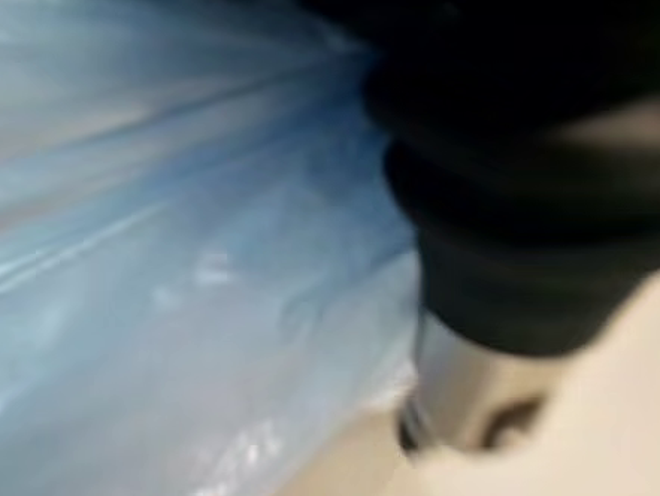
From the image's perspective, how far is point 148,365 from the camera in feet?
0.501

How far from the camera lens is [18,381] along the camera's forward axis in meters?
0.141

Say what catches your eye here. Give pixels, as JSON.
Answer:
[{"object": "pale blue plastic bag", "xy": [97, 245]}, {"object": "dark ribbed cover", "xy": [547, 187]}]

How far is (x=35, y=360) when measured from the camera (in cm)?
14.2

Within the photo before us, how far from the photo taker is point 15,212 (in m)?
0.140

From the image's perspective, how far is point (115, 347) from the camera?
150mm

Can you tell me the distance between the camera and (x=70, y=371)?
0.476ft
